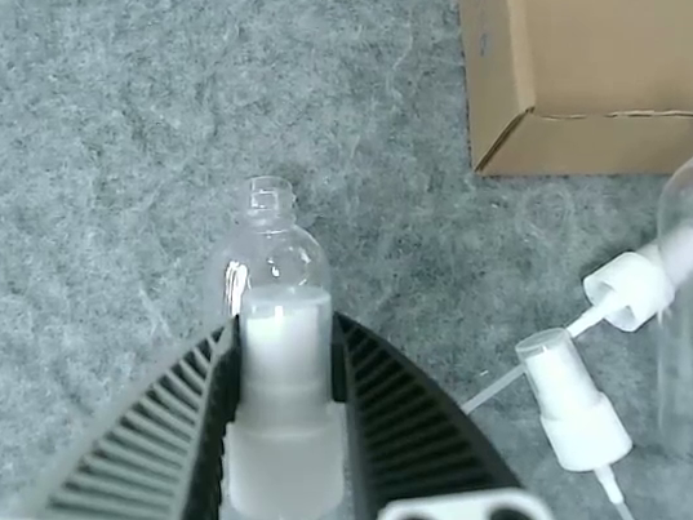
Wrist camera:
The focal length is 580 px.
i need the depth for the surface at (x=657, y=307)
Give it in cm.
19.2
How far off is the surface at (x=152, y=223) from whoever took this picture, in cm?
20.5
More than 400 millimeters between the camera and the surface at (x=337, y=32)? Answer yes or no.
No.
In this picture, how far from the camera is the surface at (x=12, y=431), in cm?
18.9
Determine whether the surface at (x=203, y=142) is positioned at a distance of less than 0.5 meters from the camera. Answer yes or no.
Yes.
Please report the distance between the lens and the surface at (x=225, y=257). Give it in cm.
19.3
